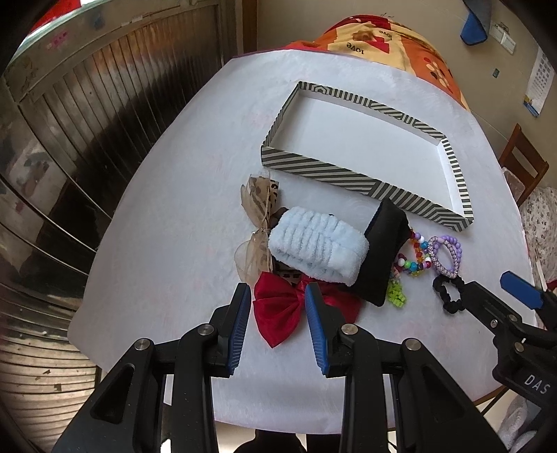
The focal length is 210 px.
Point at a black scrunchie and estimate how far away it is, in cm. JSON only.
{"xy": [449, 305], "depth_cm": 19.2}
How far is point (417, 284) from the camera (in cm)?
21.7
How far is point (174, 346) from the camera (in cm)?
7.1
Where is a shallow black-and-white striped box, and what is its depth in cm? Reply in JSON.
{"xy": [279, 159], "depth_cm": 25.6}
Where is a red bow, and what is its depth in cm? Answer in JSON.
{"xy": [279, 302], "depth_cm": 18.4}
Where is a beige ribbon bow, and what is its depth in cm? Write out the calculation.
Pixel: (252, 257)
Edges: (251, 286), (259, 176)
Size in the image = √((259 − 251)² + (286 − 176)²) = 110 px
True size ≈ 11.3 cm
Depth = focal length × true size ÷ size in the image = 210 × 11.3 ÷ 110 = 21.6 cm
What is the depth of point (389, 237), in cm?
19.2
